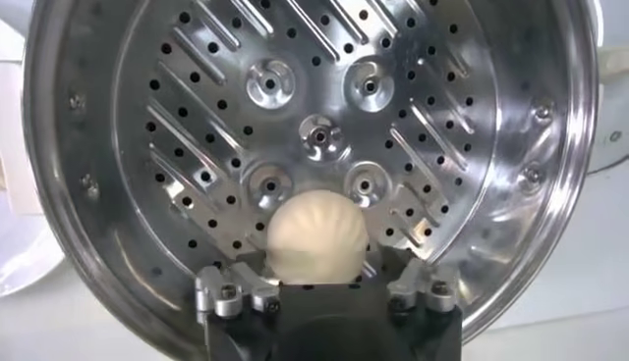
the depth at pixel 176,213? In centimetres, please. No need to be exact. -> 24 centimetres.
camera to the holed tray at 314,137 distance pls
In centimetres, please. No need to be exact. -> It's 24 centimetres away.
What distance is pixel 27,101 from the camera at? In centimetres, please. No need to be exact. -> Approximately 15 centimetres.
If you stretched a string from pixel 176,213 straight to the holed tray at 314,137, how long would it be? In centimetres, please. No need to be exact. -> Approximately 12 centimetres.
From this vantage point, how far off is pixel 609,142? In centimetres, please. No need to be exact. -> About 44 centimetres.
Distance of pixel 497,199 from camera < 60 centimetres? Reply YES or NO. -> YES
